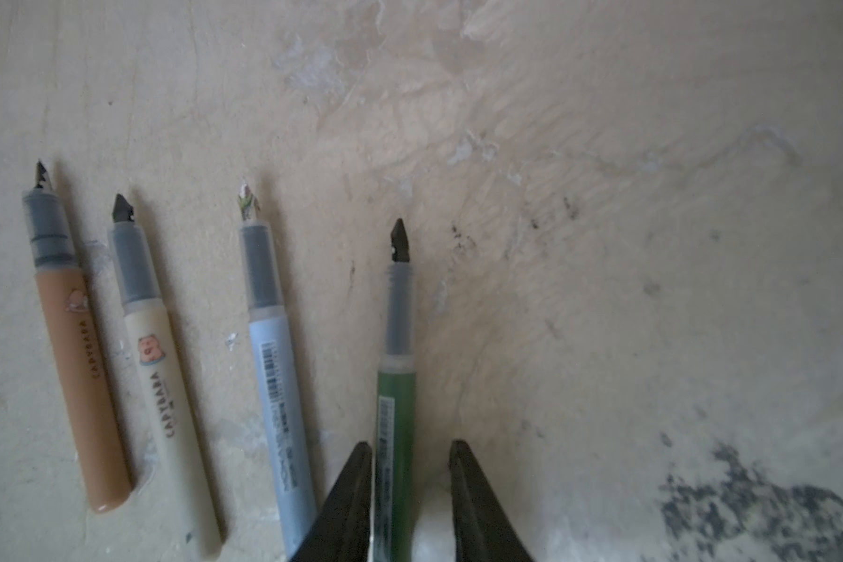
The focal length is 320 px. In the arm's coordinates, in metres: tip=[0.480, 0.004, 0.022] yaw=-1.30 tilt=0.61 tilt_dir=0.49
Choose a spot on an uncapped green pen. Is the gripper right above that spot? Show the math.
Uncapped green pen: pixel (397, 381)
Where the gripper would land: (404, 462)
Offset right in the image ≈ -0.002 m
Offset up in the image ≈ 0.022 m
Image right, in the arm's axes = (cos(yaw), sin(yaw)) = (cos(-1.30), sin(-1.30)) = (0.267, -0.964)
Image up, in the arm's axes = (-sin(yaw), cos(yaw)) = (0.964, 0.267)
Move = offset right × image right + offset up × image up = -0.002 × (0.267, -0.964) + 0.022 × (0.964, 0.267) = (0.021, 0.008) m
Goal = tip + move = (0.480, 0.004) + (0.021, 0.008) = (0.501, 0.012) m
Distance to move = √(0.021² + 0.008²) = 0.022 m
Lined up (within 0.02 m)? 0.022 ≥ 0.02, so no
